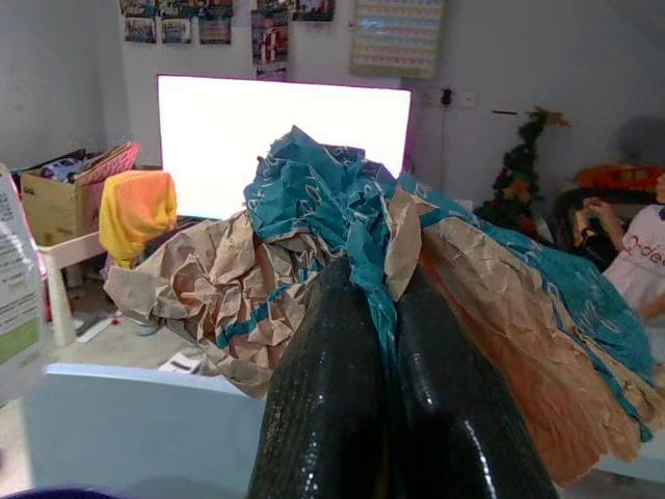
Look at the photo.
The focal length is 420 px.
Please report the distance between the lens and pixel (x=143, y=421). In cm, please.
It's about 49.6 cm away.
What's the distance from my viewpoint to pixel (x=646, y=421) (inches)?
Estimated at 3.5 in.
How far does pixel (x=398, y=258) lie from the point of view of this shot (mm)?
It's 77 mm away.
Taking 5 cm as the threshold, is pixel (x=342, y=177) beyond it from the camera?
yep
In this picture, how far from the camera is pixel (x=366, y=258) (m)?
0.078 m from the camera.
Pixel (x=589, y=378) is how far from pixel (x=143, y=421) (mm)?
Best guess: 524 mm.
